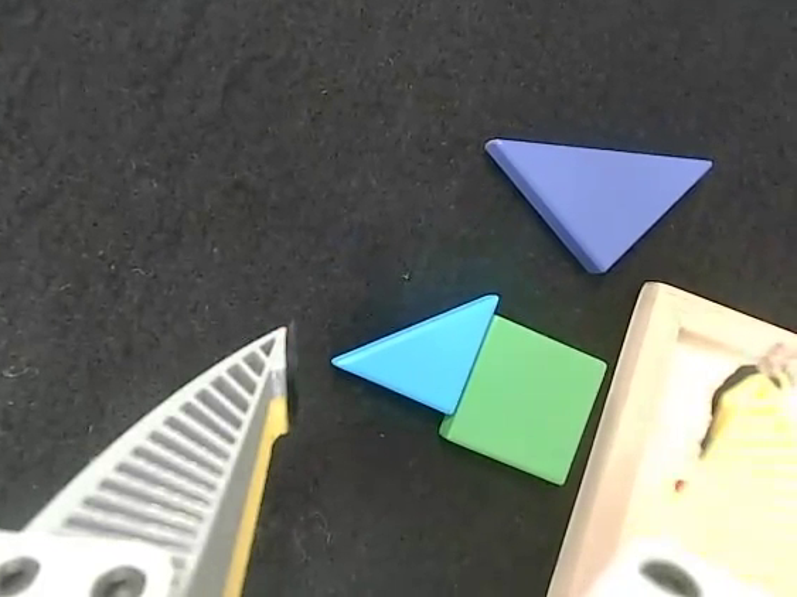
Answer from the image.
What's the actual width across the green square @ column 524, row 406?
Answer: 3.4 centimetres
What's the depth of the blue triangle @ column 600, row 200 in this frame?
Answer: 17.4 centimetres
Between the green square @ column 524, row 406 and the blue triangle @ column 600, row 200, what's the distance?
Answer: 5.9 centimetres
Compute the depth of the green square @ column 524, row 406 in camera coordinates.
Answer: 16.7 centimetres
